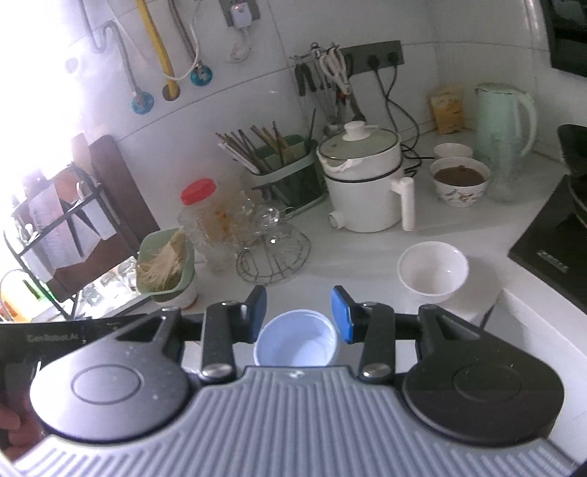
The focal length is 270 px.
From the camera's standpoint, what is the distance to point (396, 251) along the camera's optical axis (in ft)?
1.650

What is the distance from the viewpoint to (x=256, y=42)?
0.561 meters

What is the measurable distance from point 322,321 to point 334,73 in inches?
20.85

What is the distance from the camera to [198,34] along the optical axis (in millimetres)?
494

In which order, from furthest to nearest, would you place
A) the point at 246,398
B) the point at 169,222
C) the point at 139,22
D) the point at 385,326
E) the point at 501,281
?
the point at 169,222
the point at 139,22
the point at 501,281
the point at 385,326
the point at 246,398

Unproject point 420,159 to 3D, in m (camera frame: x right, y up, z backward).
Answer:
(0.366, 0.207, -0.749)

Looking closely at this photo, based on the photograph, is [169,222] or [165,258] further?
[169,222]

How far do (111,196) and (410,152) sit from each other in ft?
2.837

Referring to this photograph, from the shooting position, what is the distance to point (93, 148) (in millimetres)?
484

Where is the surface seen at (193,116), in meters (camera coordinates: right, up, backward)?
(-0.257, 0.272, -0.588)

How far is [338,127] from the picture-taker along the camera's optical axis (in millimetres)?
630

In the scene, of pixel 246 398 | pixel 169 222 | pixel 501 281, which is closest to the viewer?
pixel 246 398

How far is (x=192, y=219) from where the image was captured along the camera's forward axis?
0.587 m

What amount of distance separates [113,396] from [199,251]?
1.842ft

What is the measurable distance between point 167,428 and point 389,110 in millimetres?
935

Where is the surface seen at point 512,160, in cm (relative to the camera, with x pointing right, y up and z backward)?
(46.5, 14.8, -44.7)

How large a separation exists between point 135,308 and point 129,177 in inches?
12.48

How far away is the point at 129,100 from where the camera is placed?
50.1cm

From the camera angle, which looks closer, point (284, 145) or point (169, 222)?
point (284, 145)

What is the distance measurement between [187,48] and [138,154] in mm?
282

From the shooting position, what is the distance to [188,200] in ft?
1.972

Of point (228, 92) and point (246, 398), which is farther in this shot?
point (228, 92)

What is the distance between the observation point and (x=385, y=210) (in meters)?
0.527
